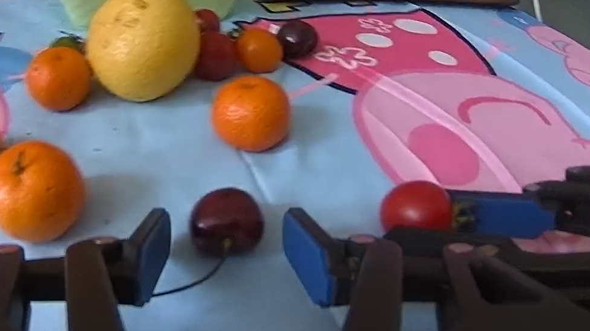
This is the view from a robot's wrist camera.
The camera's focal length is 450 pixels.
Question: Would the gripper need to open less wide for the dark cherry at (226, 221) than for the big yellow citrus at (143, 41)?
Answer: yes

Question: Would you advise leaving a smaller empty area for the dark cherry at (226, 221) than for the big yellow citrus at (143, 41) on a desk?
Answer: yes

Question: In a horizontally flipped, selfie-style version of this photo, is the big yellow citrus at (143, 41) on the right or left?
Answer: right

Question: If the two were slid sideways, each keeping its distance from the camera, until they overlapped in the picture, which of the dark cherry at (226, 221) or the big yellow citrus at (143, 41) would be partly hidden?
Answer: the big yellow citrus

